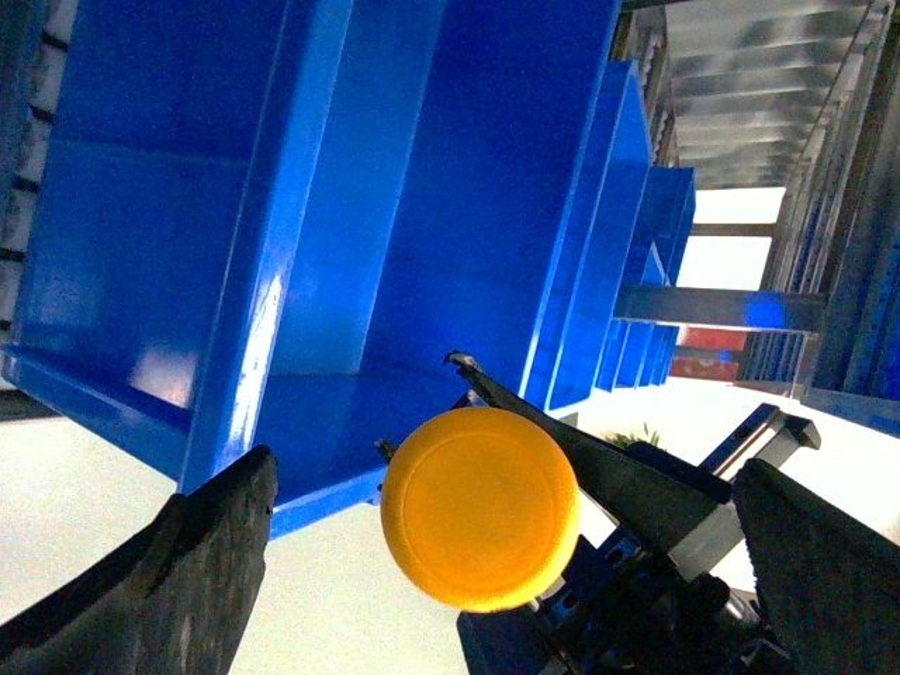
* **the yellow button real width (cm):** 4
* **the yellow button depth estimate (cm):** 11
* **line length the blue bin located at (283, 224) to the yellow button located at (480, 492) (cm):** 13
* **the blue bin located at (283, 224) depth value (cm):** 19
